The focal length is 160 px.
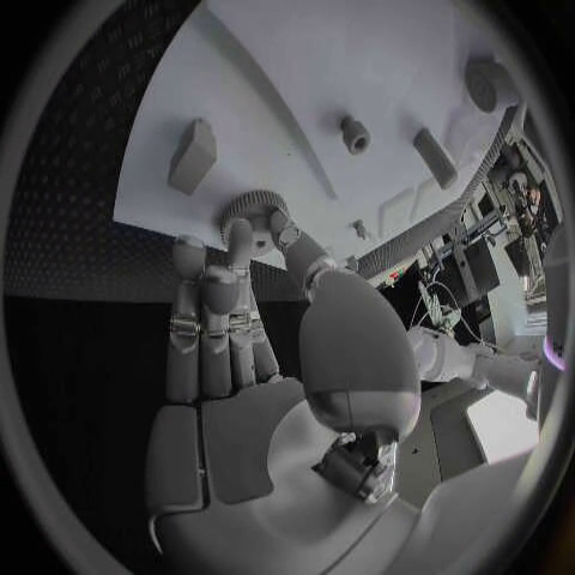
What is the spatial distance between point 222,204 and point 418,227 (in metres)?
0.419

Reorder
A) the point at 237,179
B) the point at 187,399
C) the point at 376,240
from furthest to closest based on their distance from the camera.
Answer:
1. the point at 376,240
2. the point at 237,179
3. the point at 187,399

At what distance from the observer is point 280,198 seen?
119 mm

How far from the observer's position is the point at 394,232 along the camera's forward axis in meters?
0.269

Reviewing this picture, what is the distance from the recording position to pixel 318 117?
0.205ft

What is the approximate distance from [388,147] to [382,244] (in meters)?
0.280

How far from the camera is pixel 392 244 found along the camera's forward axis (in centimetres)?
35.0

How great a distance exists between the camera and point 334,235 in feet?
0.685

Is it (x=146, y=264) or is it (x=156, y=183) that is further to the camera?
(x=146, y=264)

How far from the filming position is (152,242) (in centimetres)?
11.1

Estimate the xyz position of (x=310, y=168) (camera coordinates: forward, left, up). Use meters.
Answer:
(0.104, -0.020, 0.069)

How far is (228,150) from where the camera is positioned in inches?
2.98

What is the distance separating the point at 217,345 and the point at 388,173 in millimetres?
174

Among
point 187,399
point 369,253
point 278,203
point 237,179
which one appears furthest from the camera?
point 369,253

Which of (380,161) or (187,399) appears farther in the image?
(380,161)

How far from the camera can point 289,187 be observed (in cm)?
11.5

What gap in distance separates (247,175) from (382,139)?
0.309 ft

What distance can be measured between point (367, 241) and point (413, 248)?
15.31 inches

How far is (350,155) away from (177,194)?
0.376 feet

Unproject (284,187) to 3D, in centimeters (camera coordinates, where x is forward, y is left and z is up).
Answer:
(11.4, -0.1, 6.1)

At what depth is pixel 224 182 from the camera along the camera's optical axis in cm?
9.4

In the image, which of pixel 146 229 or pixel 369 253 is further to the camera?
pixel 369 253

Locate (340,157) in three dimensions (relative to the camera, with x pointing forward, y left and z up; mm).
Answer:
(88, -37, 67)
